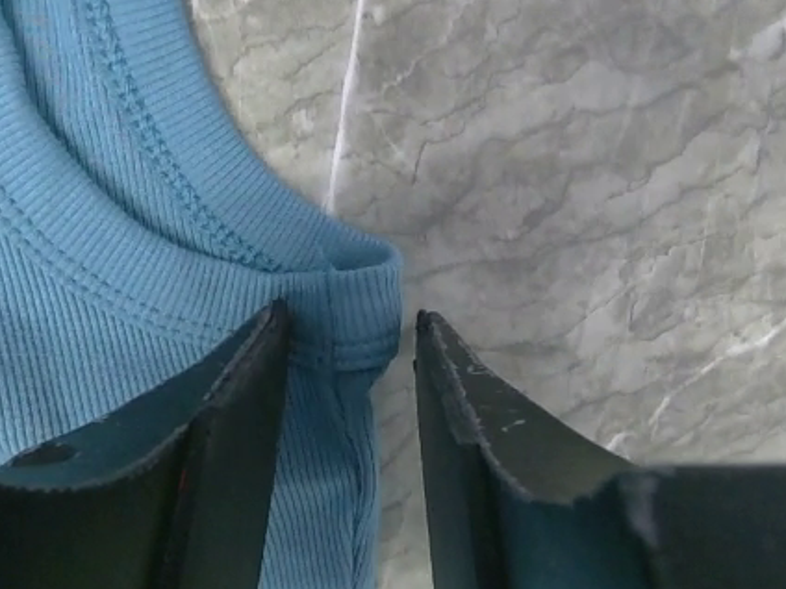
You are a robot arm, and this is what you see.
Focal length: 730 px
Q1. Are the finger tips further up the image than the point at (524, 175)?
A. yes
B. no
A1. B

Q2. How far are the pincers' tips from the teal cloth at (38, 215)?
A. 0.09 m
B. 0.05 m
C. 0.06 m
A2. C

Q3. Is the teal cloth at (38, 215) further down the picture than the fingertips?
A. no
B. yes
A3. A

